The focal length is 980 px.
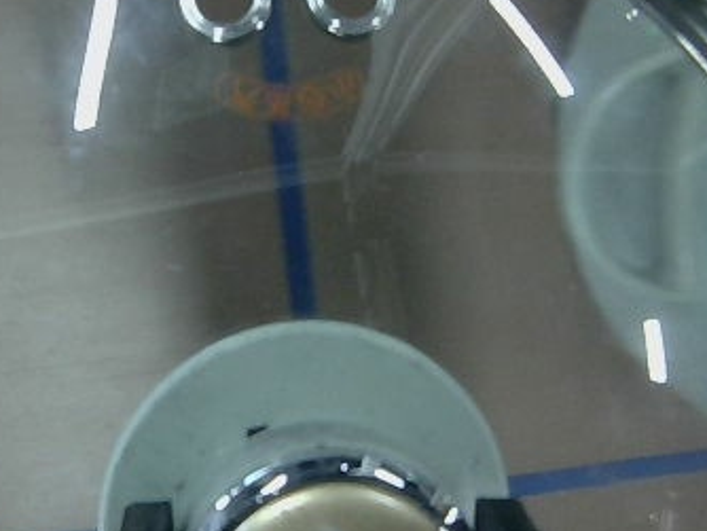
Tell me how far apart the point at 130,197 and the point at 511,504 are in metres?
0.251

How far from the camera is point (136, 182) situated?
372 mm

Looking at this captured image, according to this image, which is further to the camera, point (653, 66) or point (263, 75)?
point (263, 75)

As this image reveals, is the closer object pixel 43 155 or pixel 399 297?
pixel 43 155

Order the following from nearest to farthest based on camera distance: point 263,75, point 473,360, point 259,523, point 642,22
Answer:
point 259,523 → point 642,22 → point 263,75 → point 473,360

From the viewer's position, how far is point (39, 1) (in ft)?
1.115

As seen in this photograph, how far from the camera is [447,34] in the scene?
0.354 m

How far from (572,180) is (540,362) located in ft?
0.540

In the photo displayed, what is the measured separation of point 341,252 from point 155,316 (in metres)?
0.079

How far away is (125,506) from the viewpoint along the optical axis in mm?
154

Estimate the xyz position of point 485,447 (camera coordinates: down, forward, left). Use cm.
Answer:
(3.0, 17.0, -2.2)

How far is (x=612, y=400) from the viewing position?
0.430 meters

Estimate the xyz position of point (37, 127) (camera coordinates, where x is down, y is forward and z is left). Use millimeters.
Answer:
(-52, 359, 120)

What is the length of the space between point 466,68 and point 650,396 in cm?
16.6

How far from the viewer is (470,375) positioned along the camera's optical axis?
0.417m

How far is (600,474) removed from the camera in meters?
0.438

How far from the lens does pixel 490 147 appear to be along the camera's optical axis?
0.388 m

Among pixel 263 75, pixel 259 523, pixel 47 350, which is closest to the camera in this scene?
pixel 259 523

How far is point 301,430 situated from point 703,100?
12.1cm

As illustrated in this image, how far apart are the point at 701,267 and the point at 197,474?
0.147m

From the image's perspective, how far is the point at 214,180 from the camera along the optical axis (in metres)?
0.376

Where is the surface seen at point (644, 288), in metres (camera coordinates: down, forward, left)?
(0.006, 0.283, -0.080)
